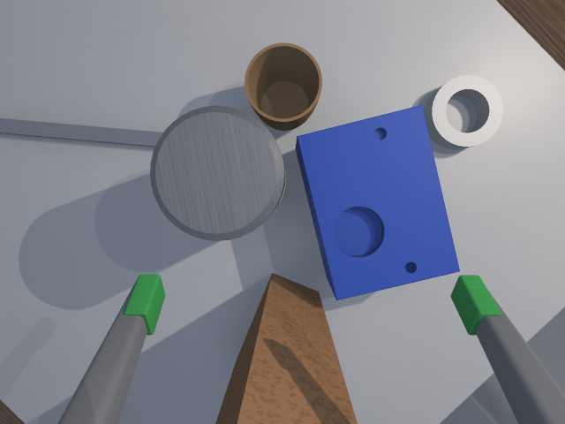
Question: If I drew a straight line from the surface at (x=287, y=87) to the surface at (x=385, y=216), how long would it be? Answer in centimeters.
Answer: Roughly 13cm.

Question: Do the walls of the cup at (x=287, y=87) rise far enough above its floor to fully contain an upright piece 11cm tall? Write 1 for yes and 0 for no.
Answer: 0

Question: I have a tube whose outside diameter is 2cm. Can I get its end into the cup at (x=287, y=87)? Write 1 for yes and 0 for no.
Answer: 1

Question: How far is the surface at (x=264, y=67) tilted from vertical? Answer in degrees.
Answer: Roughly 3°.

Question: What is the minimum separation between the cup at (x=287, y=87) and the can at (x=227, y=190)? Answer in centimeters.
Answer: Roughly 1cm.

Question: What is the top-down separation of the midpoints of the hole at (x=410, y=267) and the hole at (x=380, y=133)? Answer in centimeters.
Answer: Roughly 9cm.

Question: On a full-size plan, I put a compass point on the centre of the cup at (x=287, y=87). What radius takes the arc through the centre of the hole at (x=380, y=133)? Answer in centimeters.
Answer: Roughly 7cm.

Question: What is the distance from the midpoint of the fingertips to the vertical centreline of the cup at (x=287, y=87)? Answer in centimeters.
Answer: Roughly 10cm.

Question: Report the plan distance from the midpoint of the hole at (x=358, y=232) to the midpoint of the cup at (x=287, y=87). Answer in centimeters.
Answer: Roughly 11cm.

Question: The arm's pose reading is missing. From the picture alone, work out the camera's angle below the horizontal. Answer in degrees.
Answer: Roughly 87°.

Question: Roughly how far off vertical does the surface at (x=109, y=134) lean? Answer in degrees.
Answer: Roughly 90°.

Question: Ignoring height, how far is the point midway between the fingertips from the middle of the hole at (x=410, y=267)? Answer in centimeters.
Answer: Roughly 7cm.

